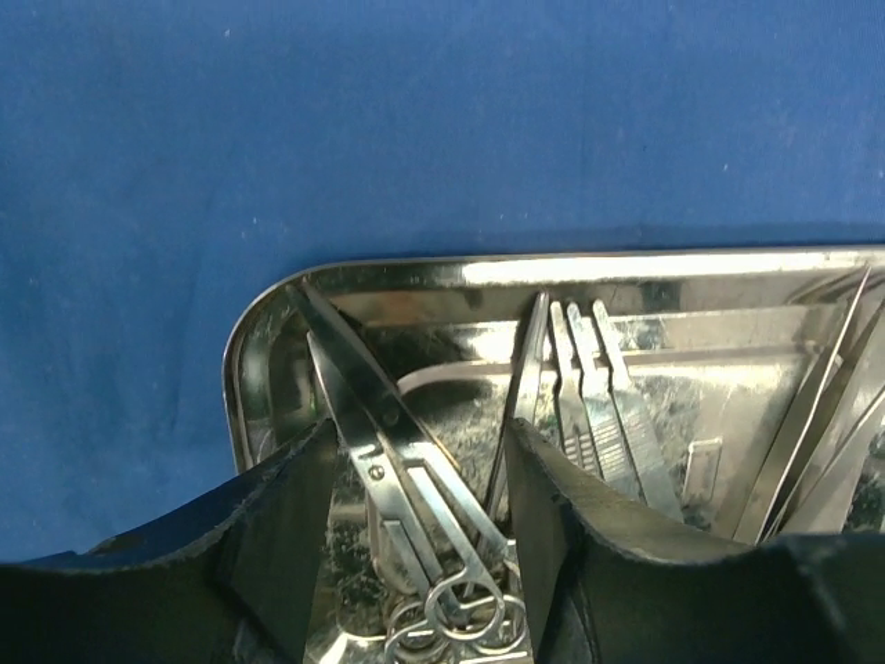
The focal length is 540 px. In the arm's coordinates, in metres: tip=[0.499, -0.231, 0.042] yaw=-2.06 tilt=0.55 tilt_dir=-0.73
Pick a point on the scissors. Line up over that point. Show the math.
Scissors: pixel (404, 469)
Where the gripper would land: (416, 402)
Gap right in the image ≈ -0.005 m
Gap up in the image ≈ -0.022 m
Image right, in the arm's axes = (cos(yaw), sin(yaw)) = (cos(-2.06), sin(-2.06)) = (-0.470, -0.883)
Image up, in the arm's axes = (-sin(yaw), cos(yaw)) = (0.883, -0.470)
Move = gap right × image right + gap up × image up = -0.005 × (-0.470, -0.883) + (-0.022) × (0.883, -0.470) = (-0.017, 0.015) m
Target = tip + move = (0.499, -0.231) + (-0.017, 0.015) = (0.482, -0.216) m
Length of the move = √((-0.017)² + 0.015²) = 0.023 m
Lined up before moving (within 0.02 m)? 0.023 ≥ 0.02, so no
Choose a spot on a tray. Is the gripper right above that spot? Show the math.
Tray: pixel (723, 328)
Where the gripper would land: (416, 402)
Gap right in the image ≈ 0.097 m
Gap up in the image ≈ 0.019 m
Image right, in the arm's axes = (cos(yaw), sin(yaw)) = (cos(-2.06), sin(-2.06)) = (-0.470, -0.883)
Image up, in the arm's axes = (-sin(yaw), cos(yaw)) = (0.883, -0.470)
Move = gap right × image right + gap up × image up = 0.097 × (-0.470, -0.883) + 0.019 × (0.883, -0.470) = (-0.029, -0.095) m
Target = tip + move = (0.499, -0.231) + (-0.029, -0.095) = (0.470, -0.326) m
Length of the move = √((-0.029)² + (-0.095)²) = 0.099 m
Lined up (within 0.02 m)? 0.099 ≥ 0.02, so no
